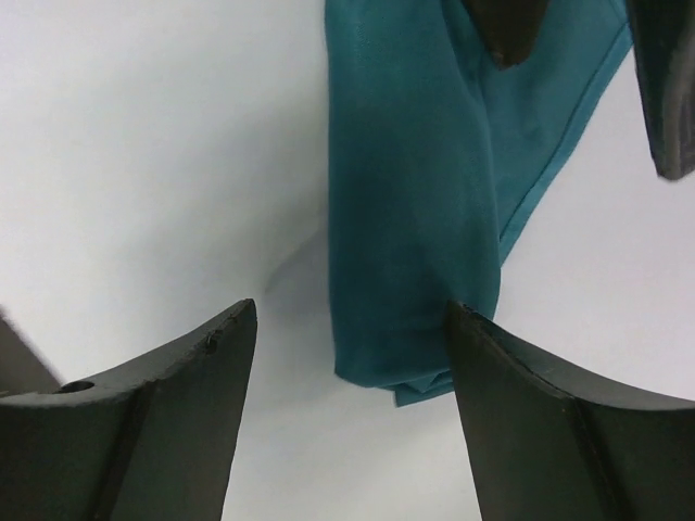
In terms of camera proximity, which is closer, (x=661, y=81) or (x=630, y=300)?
(x=661, y=81)

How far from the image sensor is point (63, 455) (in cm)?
5.5

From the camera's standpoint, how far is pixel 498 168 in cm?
18.2

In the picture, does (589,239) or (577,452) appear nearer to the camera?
(577,452)

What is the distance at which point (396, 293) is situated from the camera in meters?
0.163

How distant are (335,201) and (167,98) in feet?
0.239

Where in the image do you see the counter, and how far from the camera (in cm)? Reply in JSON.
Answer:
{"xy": [130, 131], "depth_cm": 15.7}

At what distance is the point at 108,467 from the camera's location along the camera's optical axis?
0.063m

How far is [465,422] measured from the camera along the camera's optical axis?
12.6cm

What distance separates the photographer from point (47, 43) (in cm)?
14.8

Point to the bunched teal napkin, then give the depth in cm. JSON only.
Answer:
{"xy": [412, 217], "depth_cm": 16.0}

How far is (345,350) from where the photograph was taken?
16.3cm

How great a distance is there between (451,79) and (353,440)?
0.157 meters

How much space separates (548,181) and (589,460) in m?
0.158

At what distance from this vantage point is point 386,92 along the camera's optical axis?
0.508 ft

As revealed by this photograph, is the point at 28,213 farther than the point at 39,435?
Yes

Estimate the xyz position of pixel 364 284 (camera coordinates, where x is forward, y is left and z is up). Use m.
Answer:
(0.162, -0.005, -0.009)

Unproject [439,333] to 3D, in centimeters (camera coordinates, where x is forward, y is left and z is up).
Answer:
(16.7, -3.5, -2.9)

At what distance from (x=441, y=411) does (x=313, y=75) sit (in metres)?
0.159
